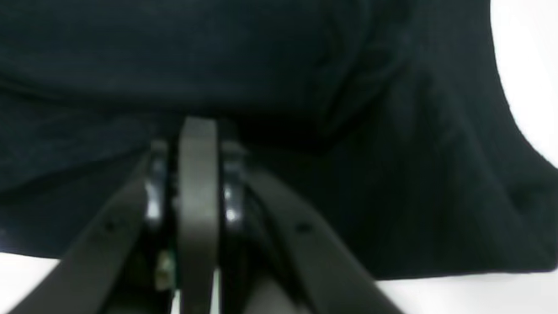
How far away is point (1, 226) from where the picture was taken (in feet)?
0.586

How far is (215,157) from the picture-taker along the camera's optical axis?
0.332ft

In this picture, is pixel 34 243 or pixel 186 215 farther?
pixel 34 243

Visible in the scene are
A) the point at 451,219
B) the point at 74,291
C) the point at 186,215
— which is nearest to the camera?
the point at 74,291

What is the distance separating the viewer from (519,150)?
17.5cm

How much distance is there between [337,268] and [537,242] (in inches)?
5.12

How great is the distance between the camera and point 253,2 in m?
0.174

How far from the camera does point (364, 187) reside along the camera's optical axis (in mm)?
170

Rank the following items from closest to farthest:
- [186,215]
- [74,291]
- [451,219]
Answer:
1. [74,291]
2. [186,215]
3. [451,219]

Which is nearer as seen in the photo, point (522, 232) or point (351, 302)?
point (351, 302)

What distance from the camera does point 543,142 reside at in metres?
0.181

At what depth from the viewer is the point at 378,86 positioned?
169 mm

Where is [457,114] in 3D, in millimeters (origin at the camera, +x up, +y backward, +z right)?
(14, -169, 59)

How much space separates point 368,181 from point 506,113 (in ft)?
0.171

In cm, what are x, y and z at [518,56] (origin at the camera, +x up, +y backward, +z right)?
(3.5, -18.4, 8.4)

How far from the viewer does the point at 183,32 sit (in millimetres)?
175

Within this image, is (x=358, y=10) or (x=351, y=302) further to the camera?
(x=358, y=10)

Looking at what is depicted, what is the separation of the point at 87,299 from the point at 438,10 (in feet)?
0.498

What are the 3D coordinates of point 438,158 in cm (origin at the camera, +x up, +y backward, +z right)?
(-0.1, -16.8, 5.3)

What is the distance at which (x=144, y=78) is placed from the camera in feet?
0.569

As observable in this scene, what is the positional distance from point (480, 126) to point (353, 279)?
0.115 m

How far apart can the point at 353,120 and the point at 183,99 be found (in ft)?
0.204
